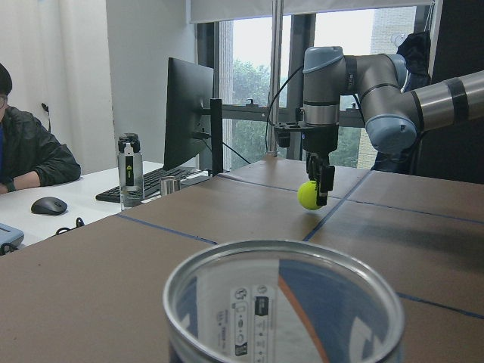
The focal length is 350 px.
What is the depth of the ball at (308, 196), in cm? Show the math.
Actual size ≈ 6.3 cm
Endpoints: (305, 182), (311, 209)
Apparent size = √((311 − 305)² + (209 − 182)²) = 28 px
Distance from the camera = focal length × actual size / apparent size = 350 × 6.3 / 28 = 78.8 cm
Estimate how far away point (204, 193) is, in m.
0.920
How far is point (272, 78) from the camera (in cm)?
132.7
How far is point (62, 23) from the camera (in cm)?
226.7
